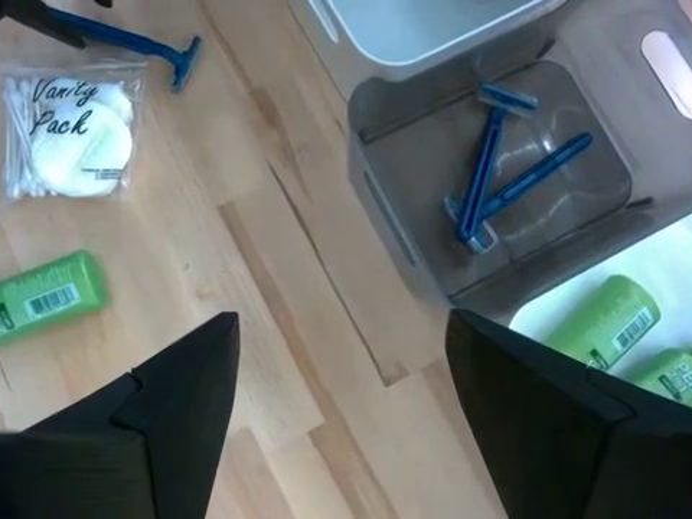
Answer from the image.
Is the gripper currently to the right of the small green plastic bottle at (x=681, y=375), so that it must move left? No.
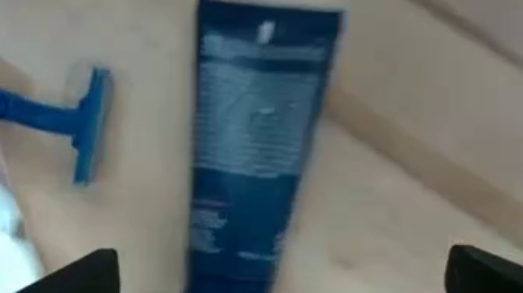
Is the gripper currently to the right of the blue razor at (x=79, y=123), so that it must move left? Yes.
